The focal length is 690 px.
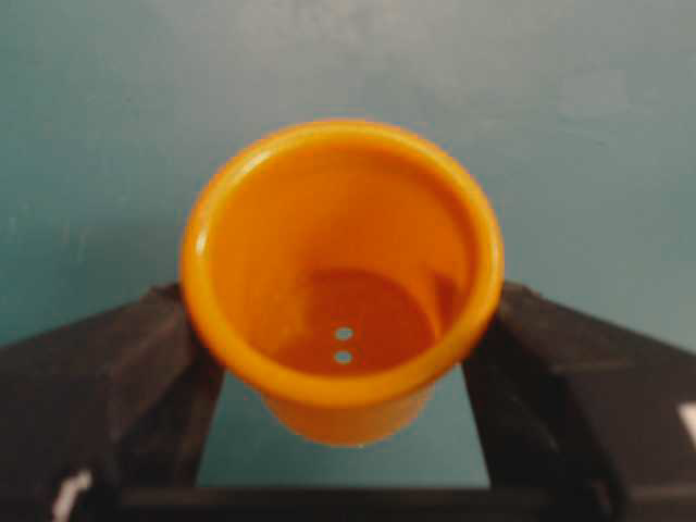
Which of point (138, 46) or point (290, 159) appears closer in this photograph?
point (290, 159)

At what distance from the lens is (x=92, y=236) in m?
0.232

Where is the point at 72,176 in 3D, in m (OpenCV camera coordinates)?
(-0.092, -0.028, 0.240)

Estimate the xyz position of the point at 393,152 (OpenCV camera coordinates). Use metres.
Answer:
(0.011, -0.020, 0.133)

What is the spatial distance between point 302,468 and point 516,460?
103mm

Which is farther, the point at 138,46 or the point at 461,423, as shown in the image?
the point at 138,46

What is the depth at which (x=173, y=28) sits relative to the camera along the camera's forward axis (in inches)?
10.49

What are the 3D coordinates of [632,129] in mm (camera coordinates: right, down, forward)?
(107, -46, 249)

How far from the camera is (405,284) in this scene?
0.161 metres

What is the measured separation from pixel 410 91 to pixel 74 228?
5.05 inches

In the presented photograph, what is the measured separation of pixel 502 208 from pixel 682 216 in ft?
0.202

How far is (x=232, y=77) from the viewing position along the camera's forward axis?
0.257m

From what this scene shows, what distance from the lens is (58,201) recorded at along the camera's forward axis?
23.7cm

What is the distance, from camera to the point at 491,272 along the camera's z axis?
11.9 centimetres

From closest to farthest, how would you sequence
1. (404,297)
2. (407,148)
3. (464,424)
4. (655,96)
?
(407,148) < (404,297) < (464,424) < (655,96)

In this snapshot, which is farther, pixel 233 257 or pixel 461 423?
pixel 461 423

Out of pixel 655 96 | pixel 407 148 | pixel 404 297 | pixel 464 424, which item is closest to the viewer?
pixel 407 148

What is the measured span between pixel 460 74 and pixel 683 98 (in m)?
0.083

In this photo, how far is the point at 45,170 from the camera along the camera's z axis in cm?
24.1

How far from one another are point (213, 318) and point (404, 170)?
0.048 metres

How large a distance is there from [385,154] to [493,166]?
118mm

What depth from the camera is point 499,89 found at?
0.841ft

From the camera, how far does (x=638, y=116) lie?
0.825 feet
